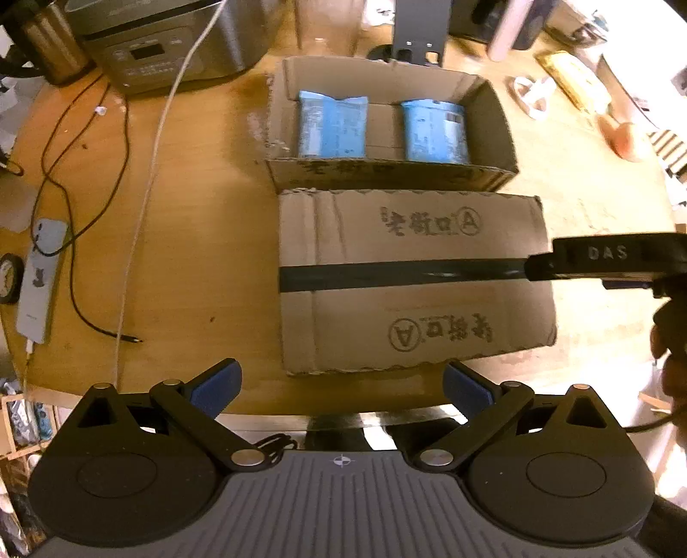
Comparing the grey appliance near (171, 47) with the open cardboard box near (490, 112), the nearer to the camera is the grey appliance.
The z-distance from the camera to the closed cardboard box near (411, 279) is 220 millimetres.
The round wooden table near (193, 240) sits 301 millimetres from the camera.
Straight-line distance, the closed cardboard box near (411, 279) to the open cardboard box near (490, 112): 225 millimetres.
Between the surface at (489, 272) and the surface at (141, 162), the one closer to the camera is the surface at (489, 272).
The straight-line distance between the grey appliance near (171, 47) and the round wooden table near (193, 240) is 212 millimetres.
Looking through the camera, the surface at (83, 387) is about 266 millimetres away.
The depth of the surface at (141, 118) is 316 millimetres.
